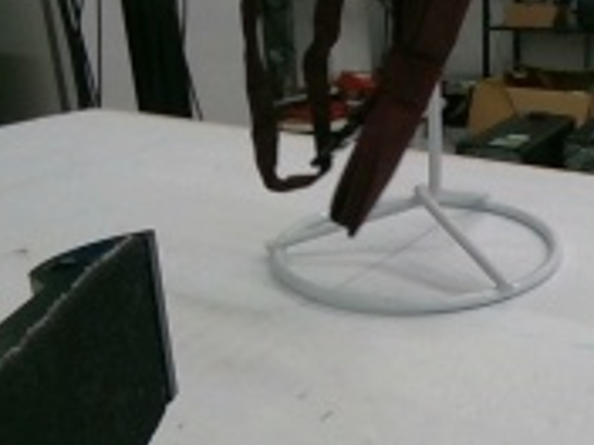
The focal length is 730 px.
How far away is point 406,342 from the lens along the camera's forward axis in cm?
26.9

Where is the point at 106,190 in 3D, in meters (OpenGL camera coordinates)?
(-0.114, 0.020, -0.484)

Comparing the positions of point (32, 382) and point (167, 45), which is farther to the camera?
point (167, 45)

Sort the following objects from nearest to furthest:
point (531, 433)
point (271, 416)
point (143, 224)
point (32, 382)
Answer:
1. point (32, 382)
2. point (531, 433)
3. point (271, 416)
4. point (143, 224)

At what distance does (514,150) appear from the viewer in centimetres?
166.0

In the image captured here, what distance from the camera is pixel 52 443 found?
7.3 centimetres

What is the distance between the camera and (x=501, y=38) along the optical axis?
3368 millimetres

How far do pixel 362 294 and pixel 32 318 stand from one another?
0.775 feet

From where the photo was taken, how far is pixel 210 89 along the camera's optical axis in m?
2.514

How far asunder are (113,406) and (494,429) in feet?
0.515

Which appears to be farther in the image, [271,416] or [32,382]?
[271,416]

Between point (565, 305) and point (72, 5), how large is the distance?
5.213 ft

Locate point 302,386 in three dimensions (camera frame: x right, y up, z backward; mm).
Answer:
(3, -55, -250)

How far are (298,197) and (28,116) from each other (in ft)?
7.326

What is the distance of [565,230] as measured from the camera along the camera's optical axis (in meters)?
0.355

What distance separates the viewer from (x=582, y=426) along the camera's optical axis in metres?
0.209

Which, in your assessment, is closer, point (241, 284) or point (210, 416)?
point (210, 416)

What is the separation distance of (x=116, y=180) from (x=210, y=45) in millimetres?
2073

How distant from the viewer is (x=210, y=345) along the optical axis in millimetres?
284

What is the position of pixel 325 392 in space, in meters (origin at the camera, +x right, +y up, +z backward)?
(0.010, -0.057, -0.245)

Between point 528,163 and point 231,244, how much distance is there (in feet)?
4.643

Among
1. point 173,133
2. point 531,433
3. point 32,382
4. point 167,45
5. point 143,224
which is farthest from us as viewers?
point 167,45

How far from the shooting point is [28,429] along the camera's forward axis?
0.228 feet
